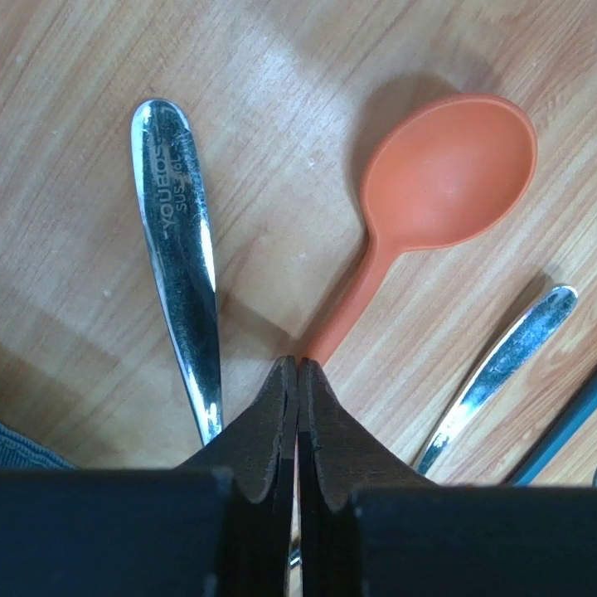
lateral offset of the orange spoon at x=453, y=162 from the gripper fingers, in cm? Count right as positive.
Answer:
3.9
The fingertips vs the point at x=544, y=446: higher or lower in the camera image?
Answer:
higher
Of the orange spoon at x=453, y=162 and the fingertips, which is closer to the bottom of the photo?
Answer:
the fingertips
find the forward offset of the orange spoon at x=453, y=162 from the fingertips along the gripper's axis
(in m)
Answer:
0.034
